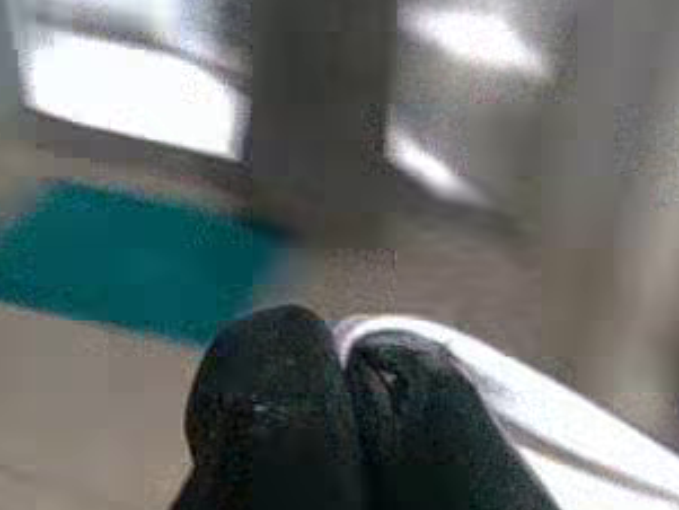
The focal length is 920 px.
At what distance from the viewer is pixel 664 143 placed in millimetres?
946

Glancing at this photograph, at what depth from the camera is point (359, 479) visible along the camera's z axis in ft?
0.221

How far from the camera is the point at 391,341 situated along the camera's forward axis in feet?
0.288

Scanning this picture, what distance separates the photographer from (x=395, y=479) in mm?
69

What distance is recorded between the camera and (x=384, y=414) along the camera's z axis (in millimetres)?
77

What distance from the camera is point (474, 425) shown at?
0.073 metres

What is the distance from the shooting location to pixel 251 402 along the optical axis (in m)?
0.071

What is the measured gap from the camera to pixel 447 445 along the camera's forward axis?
7.1 centimetres

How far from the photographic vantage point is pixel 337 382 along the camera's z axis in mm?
76
